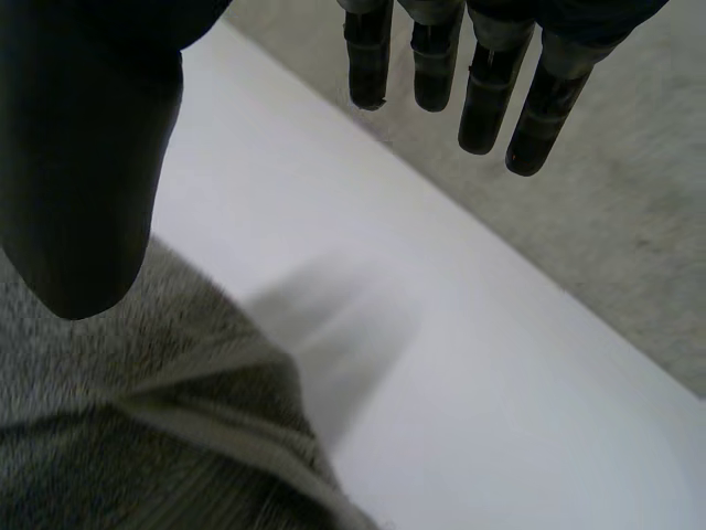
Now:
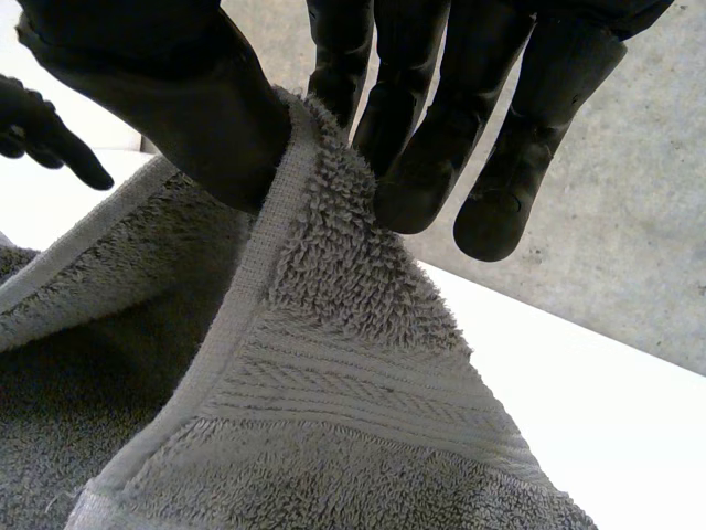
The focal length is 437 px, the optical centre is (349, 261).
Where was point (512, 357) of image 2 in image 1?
[430, 260]
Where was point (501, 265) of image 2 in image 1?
[458, 170]
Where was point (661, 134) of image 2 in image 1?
[668, 66]
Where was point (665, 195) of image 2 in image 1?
[644, 138]
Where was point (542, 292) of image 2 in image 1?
[489, 207]
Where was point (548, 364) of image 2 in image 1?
[463, 276]
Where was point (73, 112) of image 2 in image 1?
out of view
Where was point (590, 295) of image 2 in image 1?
[535, 223]
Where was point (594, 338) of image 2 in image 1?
[521, 265]
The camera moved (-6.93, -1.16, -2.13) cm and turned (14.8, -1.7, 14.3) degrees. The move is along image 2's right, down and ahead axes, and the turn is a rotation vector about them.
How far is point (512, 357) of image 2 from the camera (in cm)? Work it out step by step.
Match in image 1: (430, 260)
Lens distortion: small
Without the rotation = (430, 260) rotated by (-14.8, 1.7, -14.3) degrees = (457, 352)
Shift in x = 457 − 512 = -55 px
Pixels from centre = 457 − 349 = 108 px
Depth = (focal length × move right − pixels from centre × move ahead) / shift = (437 × (-6.93) − 108 × (-2.13)) / (-55) = (-3028.41 − (-230.04)) / (-55) = -2798.37 / (-55) = 50.9 cm
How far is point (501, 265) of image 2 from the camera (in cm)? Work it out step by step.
Match in image 1: (458, 170)
Lens distortion: small
Without the rotation = (458, 170) rotated by (-14.8, 1.7, -14.3) degrees = (457, 258)
Shift in x = 457 − 501 = -44 px
Pixels from centre = 457 − 349 = 108 px
Depth = (focal length × move right − pixels from centre × move ahead) / shift = (437 × (-6.93) − 108 × (-2.13)) / (-44) = (-3028.41 − (-230.04)) / (-44) = -2798.37 / (-44) = 63.6 cm
